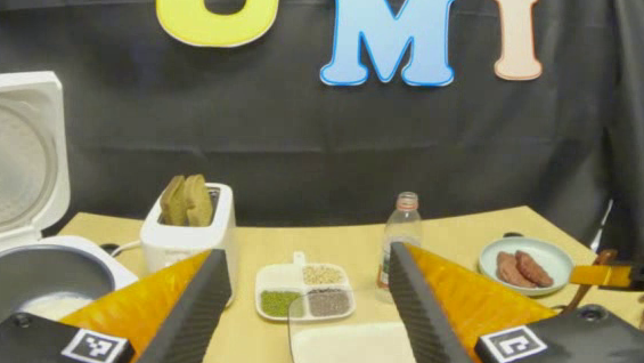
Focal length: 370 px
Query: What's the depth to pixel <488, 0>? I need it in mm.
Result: 749 mm
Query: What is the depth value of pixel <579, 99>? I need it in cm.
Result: 81.9 cm
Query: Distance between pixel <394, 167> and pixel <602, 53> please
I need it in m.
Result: 0.725 m
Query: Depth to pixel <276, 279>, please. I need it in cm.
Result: 67.4 cm
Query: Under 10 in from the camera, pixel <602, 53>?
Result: no
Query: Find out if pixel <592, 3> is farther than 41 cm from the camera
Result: yes
